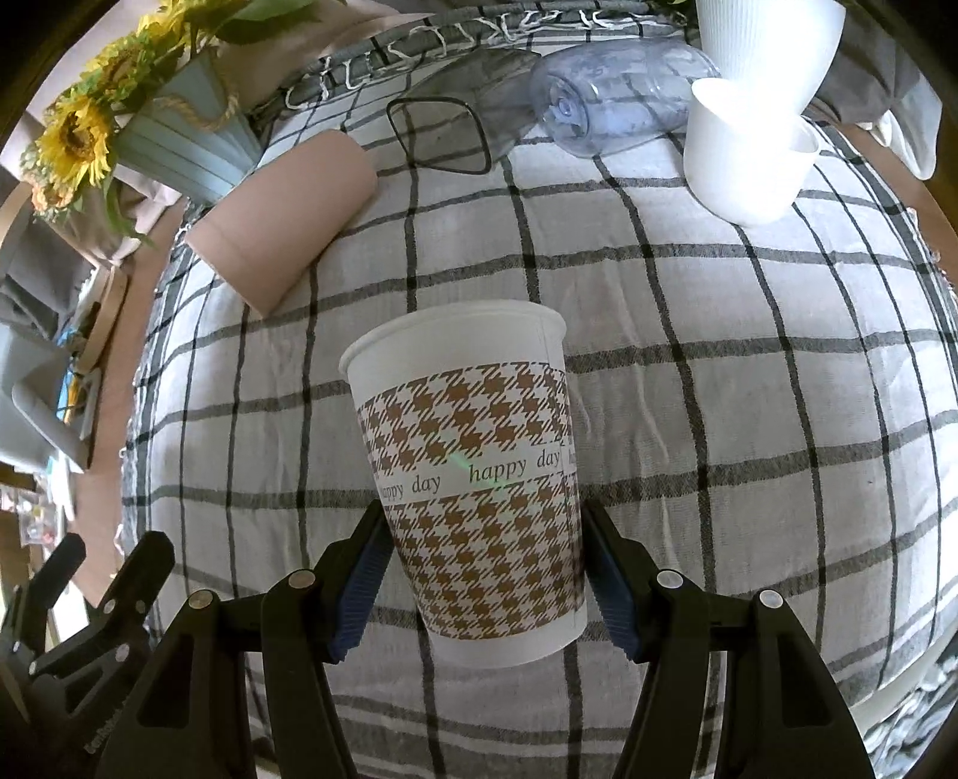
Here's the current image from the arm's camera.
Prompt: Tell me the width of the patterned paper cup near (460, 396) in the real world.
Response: 0.050 m

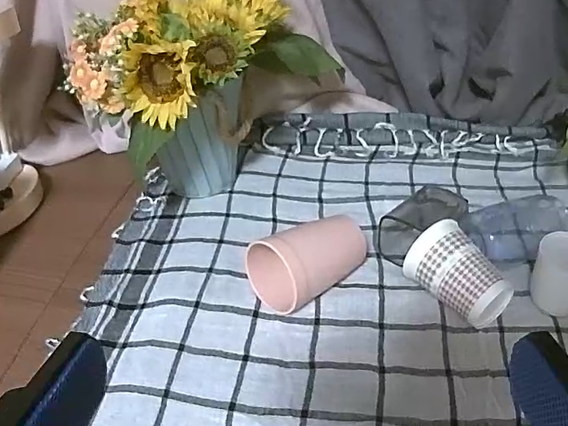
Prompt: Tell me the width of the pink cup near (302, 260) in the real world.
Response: 0.066 m

